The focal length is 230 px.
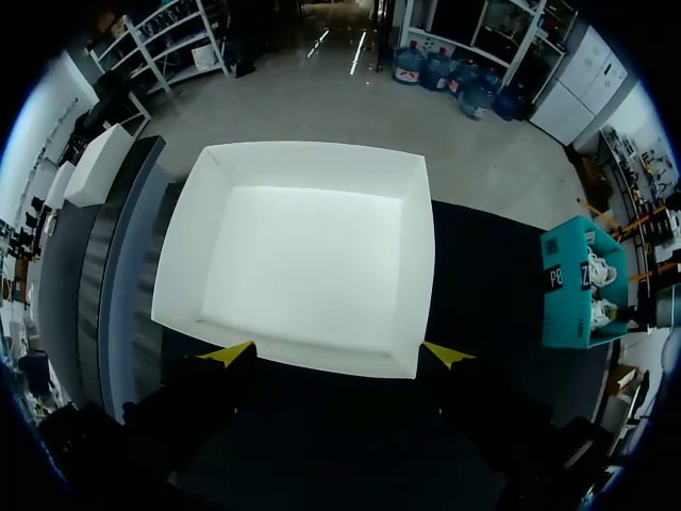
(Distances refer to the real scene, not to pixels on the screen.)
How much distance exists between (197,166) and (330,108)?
1642 mm

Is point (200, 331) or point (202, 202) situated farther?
point (202, 202)

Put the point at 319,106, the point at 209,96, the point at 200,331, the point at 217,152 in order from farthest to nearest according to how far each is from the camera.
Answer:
the point at 209,96 → the point at 319,106 → the point at 217,152 → the point at 200,331

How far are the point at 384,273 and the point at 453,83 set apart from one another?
2301 millimetres

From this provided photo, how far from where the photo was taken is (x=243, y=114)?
155.9 cm

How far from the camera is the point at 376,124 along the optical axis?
4.828ft

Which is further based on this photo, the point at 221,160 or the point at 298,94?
the point at 298,94

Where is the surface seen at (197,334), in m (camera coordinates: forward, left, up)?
(0.259, 0.198, -0.103)

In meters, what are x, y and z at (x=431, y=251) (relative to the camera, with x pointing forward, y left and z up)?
(0.259, -0.113, 0.011)

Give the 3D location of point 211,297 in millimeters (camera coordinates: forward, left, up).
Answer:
(389, 251, -72)

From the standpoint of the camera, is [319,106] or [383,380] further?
[319,106]

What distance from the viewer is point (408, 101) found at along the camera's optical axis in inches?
61.01

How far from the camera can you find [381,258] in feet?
1.32

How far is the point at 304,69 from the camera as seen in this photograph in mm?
1719

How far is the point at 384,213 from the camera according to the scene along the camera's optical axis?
423 mm

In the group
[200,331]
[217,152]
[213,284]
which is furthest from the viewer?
[213,284]

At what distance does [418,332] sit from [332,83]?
2230 millimetres

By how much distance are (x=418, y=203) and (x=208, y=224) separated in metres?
0.38

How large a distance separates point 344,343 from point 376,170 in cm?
29.8

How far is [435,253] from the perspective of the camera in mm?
409

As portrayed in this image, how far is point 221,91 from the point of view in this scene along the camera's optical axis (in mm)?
1708

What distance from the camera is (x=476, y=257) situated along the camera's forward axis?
0.41 meters

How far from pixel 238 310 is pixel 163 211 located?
35.2 centimetres
